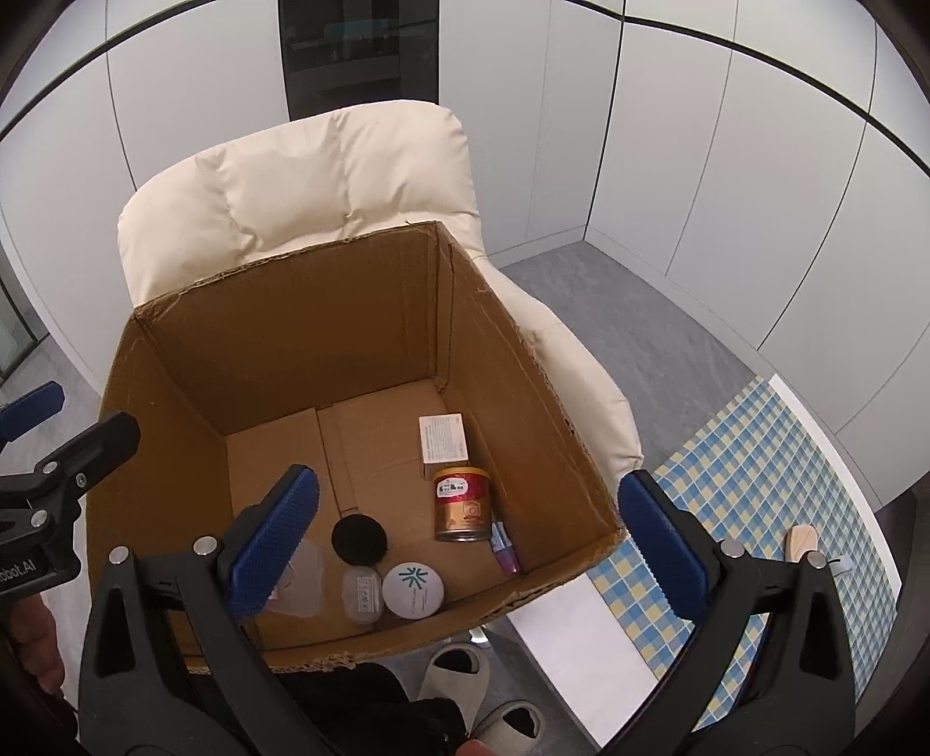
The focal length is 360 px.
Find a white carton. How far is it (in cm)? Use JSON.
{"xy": [443, 438], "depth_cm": 34.2}
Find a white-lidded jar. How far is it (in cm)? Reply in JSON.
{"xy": [413, 591], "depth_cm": 27.4}
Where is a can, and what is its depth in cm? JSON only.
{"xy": [462, 503], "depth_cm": 30.2}
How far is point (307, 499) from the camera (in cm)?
9.7
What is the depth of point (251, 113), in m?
0.500
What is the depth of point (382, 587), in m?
0.274
